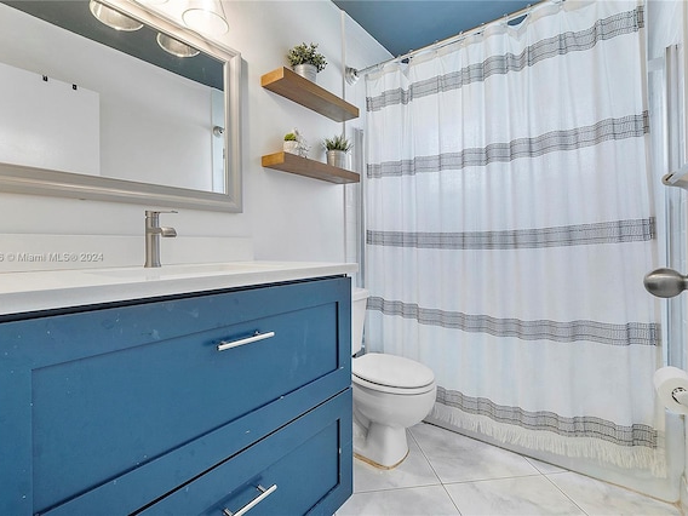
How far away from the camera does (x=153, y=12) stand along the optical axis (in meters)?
1.21

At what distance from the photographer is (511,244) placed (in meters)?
1.78

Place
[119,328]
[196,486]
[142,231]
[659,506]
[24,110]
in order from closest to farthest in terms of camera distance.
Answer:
[119,328] < [196,486] < [24,110] < [142,231] < [659,506]

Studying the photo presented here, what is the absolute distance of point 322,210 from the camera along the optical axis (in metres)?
1.97

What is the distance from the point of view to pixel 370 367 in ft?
5.88

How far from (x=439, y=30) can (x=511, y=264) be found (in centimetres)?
153

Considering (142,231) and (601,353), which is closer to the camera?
(142,231)

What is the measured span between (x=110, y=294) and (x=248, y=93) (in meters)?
1.21

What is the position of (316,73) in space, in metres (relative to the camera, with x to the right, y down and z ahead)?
(-0.13, -0.89, 1.74)

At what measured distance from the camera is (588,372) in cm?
161

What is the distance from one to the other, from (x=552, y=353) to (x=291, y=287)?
1.34 metres

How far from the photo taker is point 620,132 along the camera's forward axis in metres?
1.52

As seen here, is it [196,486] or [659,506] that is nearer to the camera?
[196,486]

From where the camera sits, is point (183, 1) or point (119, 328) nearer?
point (119, 328)

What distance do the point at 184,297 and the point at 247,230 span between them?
0.84m

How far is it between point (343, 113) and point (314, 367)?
140 centimetres

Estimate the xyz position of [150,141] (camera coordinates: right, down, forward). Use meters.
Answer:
(-0.66, -0.40, 1.22)

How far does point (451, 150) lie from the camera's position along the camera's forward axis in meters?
1.94

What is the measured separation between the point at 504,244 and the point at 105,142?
169cm

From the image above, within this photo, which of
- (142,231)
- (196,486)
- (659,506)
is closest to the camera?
(196,486)

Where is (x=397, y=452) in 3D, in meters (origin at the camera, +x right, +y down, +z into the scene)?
(0.25, 0.92, 1.73)

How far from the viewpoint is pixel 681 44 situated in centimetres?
117

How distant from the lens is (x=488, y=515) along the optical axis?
4.60 ft
